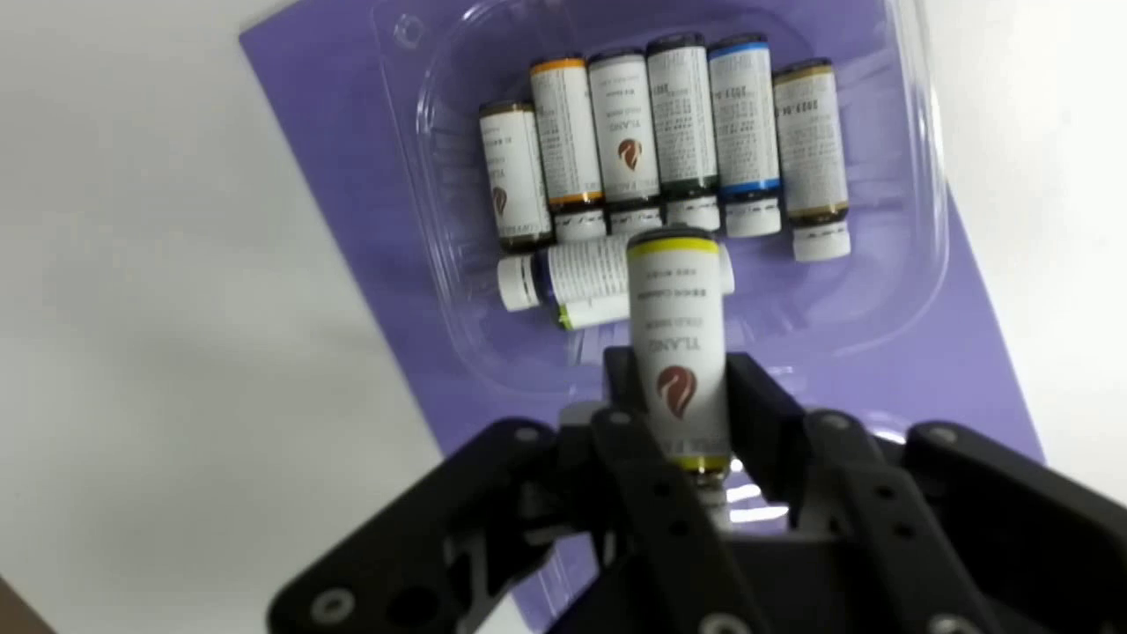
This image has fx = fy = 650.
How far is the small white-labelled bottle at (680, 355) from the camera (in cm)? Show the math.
Physical span ≈ 2.3 cm
Edges: (634, 358), (725, 354)
Span in pixels = √((725 - 634)² + (358 - 354)²) = 91 px
Distance from the camera = focal length × physical span / span in pixels = 650 × 2.3 / 91 = 16.4 cm
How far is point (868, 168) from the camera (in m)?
0.277
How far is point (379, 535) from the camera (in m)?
0.093
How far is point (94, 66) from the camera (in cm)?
30.7
